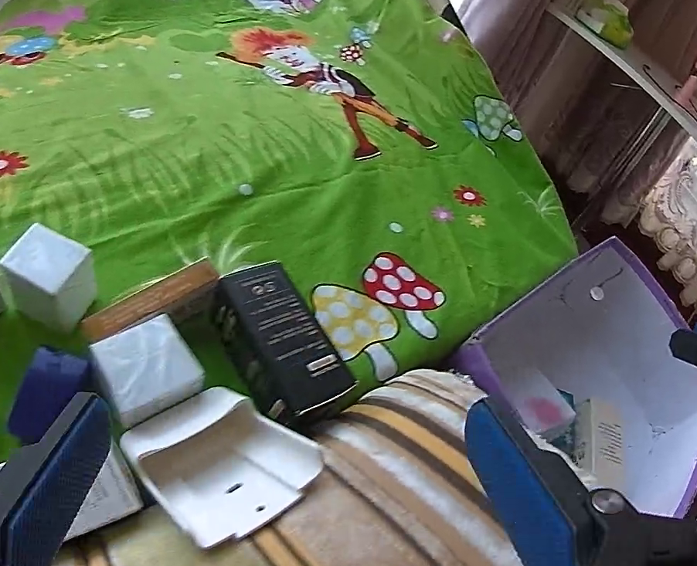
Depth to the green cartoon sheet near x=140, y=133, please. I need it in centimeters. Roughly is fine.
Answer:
34 cm
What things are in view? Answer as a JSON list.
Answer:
["green cartoon sheet", "striped cloth", "black box", "white cube-shaped boxes", "white plastic tray", "brown box", "dark blue object", "open purple-edged box", "curtain", "white shelf"]
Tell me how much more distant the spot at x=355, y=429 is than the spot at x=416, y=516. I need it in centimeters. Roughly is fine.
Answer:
5 cm
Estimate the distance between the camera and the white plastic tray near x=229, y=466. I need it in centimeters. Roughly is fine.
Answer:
20 cm
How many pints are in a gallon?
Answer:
Eight pints
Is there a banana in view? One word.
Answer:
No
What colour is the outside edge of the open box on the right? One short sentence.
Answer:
The edge of the open box is purple.
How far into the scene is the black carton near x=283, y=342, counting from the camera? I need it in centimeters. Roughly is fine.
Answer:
23 cm
